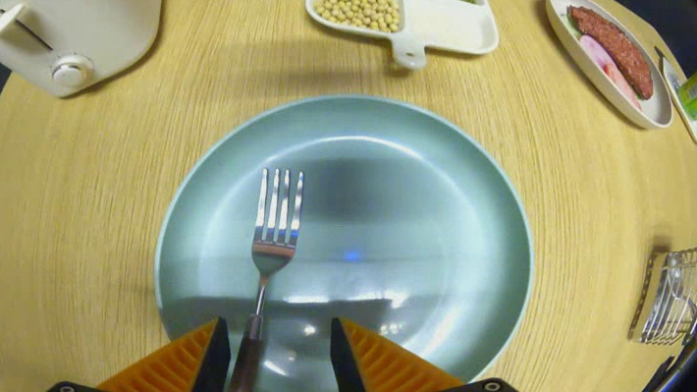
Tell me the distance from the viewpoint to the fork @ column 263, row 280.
0.174 metres

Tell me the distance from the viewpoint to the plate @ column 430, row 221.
0.187 metres

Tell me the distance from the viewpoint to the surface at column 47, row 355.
0.156 metres

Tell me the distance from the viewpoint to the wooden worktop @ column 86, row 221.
0.185 metres

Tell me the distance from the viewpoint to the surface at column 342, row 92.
0.217 metres

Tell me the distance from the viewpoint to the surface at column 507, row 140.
0.215 metres

